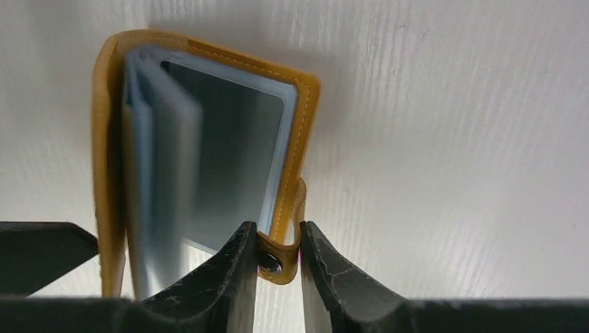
The distance of the surface at (273, 118) from the surface at (171, 93) is about 1.6 inches.
The distance of the surface at (111, 104) from the surface at (186, 303) is about 4.1 inches.
The distance of the surface at (124, 164) from the surface at (35, 33) is about 2.7 inches.
The photo places the surface at (35, 33) at a depth of 6.4 inches.
From the viewpoint of this photo, the surface at (186, 303) is 2.8 inches away.
The photo places the surface at (124, 164) at a depth of 6.1 inches.
Seen from the camera, of the surface at (500, 165) and the surface at (171, 93) the further one is the surface at (500, 165).
The camera is separated from the surface at (111, 104) by 5.8 inches.
